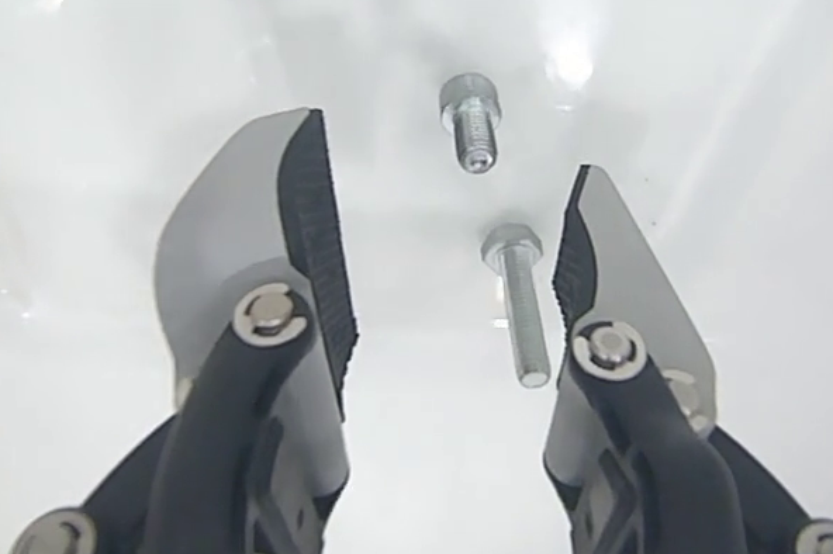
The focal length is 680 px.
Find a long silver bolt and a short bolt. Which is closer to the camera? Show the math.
Long silver bolt: pixel (514, 305), depth ~ 16.3 cm
Short bolt: pixel (469, 120), depth ~ 14.1 cm
Depths: 14.1 < 16.3
Answer: short bolt
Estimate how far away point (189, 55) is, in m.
0.134
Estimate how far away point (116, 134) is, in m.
0.144
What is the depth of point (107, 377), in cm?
19.8
